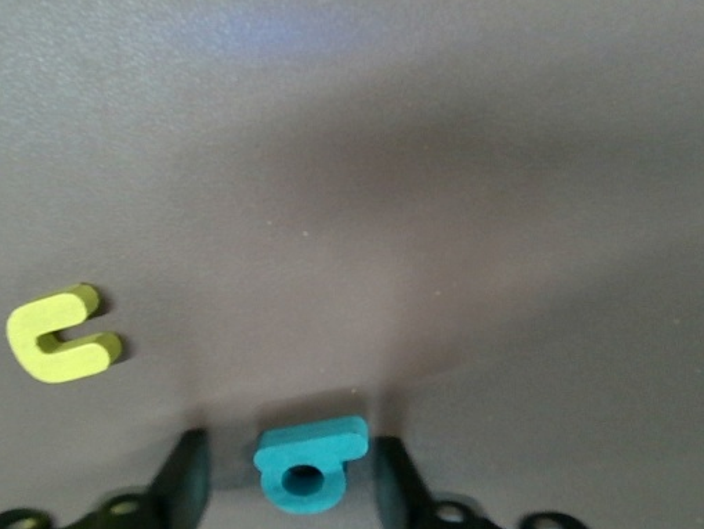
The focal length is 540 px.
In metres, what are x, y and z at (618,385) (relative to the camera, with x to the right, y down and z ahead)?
(0.071, 0.032, 0.145)

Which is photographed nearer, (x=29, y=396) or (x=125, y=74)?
(x=125, y=74)

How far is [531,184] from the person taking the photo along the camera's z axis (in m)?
0.129

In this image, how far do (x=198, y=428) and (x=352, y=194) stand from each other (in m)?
0.080

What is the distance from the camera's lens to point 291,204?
0.132 meters

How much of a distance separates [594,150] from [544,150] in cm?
1.2

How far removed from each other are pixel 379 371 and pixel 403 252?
0.111 feet

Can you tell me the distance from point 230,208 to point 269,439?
6.4cm

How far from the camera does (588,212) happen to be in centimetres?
13.1

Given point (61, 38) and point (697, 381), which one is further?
point (697, 381)

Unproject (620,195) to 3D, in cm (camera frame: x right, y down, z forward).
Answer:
(6.4, -1.6, 13.0)

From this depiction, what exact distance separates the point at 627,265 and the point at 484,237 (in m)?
0.036

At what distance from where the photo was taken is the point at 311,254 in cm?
13.5

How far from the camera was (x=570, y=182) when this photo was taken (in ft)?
0.424

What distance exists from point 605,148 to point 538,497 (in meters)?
0.099

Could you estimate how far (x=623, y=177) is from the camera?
0.422ft

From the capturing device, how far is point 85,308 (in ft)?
0.434

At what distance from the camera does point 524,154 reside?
12.7 centimetres

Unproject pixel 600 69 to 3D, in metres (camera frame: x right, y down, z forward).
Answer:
(0.056, -0.044, 0.121)

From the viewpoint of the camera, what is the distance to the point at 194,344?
0.143m

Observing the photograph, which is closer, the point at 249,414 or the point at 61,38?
the point at 61,38
